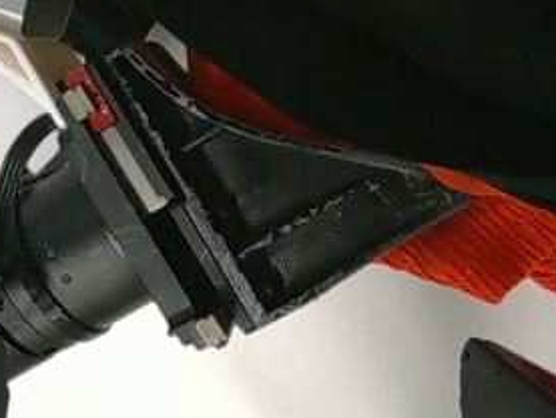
### For this image, determine the depth of the point at (57, 318).
26 centimetres.

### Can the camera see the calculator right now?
No.

### How far away does the point at (442, 376) sit from the point where this was shot?
33 centimetres.

### How far back from the lens is the cloth at pixel (490, 256)?
25 centimetres.

